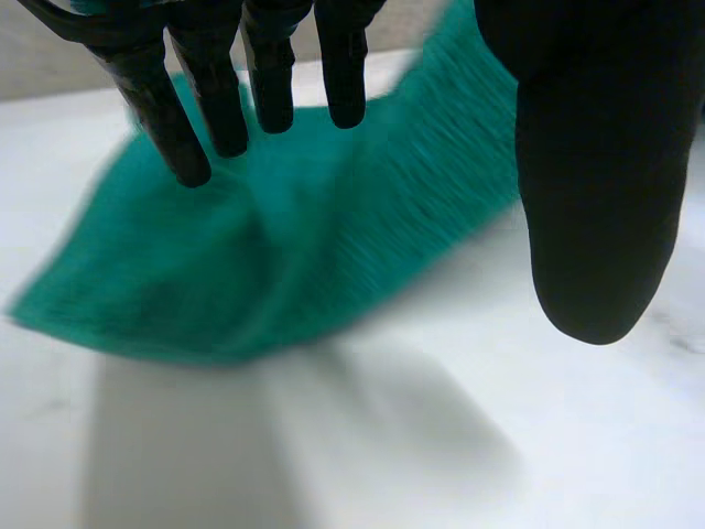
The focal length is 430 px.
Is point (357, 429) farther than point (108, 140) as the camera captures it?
No

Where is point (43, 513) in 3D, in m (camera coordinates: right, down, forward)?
(-0.085, 0.067, 0.118)

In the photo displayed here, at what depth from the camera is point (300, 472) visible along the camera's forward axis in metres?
0.130

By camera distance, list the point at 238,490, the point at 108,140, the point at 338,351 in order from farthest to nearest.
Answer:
1. the point at 108,140
2. the point at 338,351
3. the point at 238,490

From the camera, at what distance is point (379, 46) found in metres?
0.748

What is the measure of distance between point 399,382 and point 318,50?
67.9cm

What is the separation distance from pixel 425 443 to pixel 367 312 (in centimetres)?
6.3

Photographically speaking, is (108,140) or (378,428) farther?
(108,140)

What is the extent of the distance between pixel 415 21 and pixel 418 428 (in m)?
0.789

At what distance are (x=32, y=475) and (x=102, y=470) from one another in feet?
0.067

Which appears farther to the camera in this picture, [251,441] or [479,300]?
[479,300]

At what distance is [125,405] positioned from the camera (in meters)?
0.149

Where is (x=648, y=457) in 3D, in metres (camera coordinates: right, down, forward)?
(0.099, 0.064, 0.143)

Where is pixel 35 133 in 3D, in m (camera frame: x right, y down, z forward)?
(-0.324, -0.137, 0.437)

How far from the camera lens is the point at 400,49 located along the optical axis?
2.521ft

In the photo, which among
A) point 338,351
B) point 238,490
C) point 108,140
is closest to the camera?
point 238,490

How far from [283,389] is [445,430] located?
0.189 ft

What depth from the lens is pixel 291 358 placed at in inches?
6.53

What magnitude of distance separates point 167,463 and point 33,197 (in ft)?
0.887

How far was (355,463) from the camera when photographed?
0.436 ft

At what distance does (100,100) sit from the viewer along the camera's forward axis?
0.543 meters

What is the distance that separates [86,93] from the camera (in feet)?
1.901

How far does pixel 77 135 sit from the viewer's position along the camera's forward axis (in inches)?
16.92
